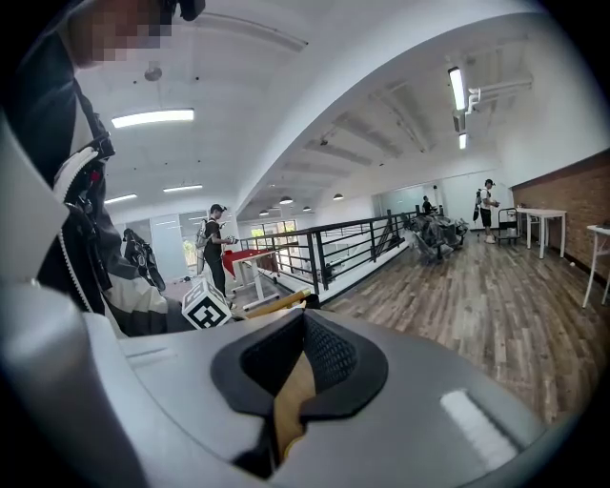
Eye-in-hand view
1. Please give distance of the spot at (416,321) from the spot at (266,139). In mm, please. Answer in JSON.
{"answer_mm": 3412}
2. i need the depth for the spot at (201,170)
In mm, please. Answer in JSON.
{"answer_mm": 4103}
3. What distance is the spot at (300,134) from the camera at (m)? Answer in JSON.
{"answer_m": 1.501}
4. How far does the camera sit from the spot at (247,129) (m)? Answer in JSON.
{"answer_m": 2.869}
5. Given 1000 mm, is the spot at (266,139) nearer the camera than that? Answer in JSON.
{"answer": false}
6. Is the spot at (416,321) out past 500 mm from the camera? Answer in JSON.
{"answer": true}
